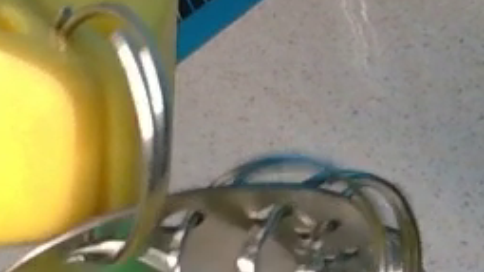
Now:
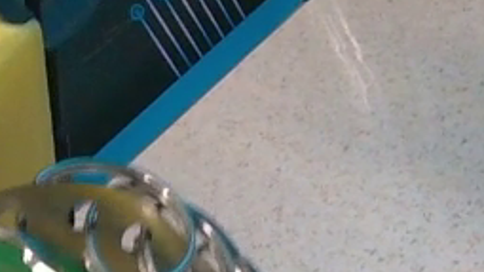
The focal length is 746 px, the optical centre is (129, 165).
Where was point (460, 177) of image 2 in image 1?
[474, 155]
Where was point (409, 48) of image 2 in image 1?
[428, 14]
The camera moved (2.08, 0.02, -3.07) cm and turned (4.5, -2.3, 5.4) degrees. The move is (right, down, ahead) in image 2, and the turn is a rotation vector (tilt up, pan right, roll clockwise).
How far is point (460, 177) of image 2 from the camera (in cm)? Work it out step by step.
Same point in image 1: (474, 155)
Lens distortion: small
Corrected for the turn = (474, 155) rotated by (-4.5, 2.3, -5.4) degrees = (511, 179)
Parallax in x = 511 - 460 = 51 px
Pixels from centre = 511 - 129 = 382 px
Depth = (focal length × move right - pixels from centre × move ahead) / parallax = (746 × 2.08 - 382 × (-3.07)) / 51 = (1551.68 - (-1172.74)) / 51 = 2724.42 / 51 = 53.4 cm
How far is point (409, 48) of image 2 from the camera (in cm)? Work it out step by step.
Same point in image 1: (428, 14)
Lens distortion: small
Corrected for the turn = (428, 14) rotated by (-4.5, 2.3, -5.4) degrees = (446, 43)
Parallax in x = 446 - 409 = 37 px
Pixels from centre = 446 - 129 = 317 px
Depth = (focal length × move right - pixels from centre × move ahead) / parallax = (746 × 2.08 - 317 × (-3.07)) / 37 = (1551.68 - (-973.19)) / 37 = 2524.87 / 37 = 68.2 cm
